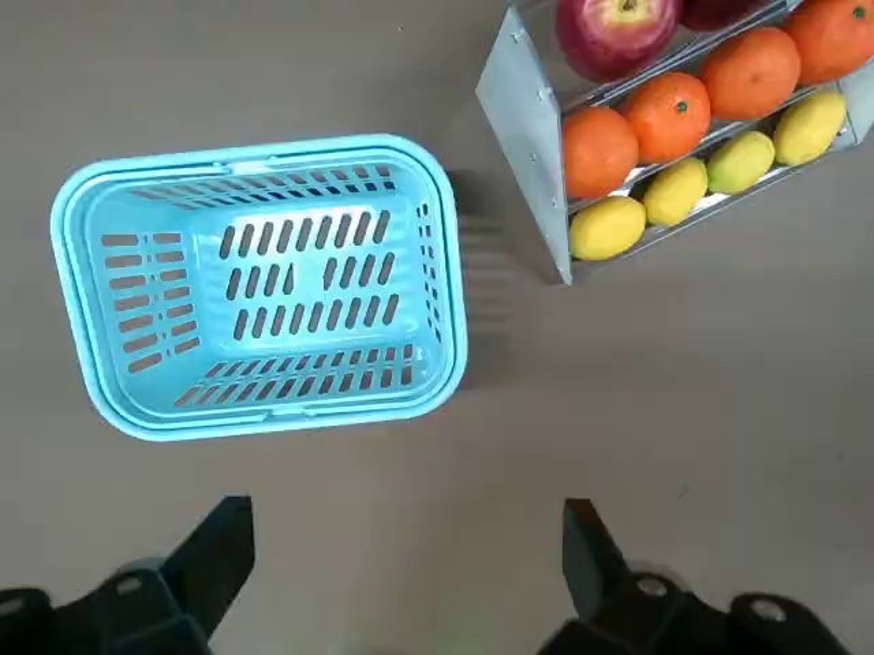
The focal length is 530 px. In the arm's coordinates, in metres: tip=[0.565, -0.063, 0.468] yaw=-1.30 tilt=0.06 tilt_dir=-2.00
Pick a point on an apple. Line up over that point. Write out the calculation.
Apple: at (608, 37)
Spot straight below the gripper: (420, 313)
Error right in the image: about 0.122 m
Error up in the image: about 0.208 m
Image right, in the arm's axes = (cos(yaw), sin(yaw)) = (cos(-1.30), sin(-1.30)) = (0.267, -0.964)
Image up, in the arm's axes = (-sin(yaw), cos(yaw)) = (0.964, 0.267)
Move = error right * image right + error up * image up = 0.122 * (0.267, -0.964) + 0.208 * (0.964, 0.267) = (0.233, -0.062) m
New position = tip + move = (0.565, -0.063) + (0.233, -0.062) = (0.798, -0.125) m
Distance to move = sqrt(0.233^2 + (-0.062)^2) = 0.241 m
Lined up before moving (within 0.02 m)? 0.241 >= 0.02, so no
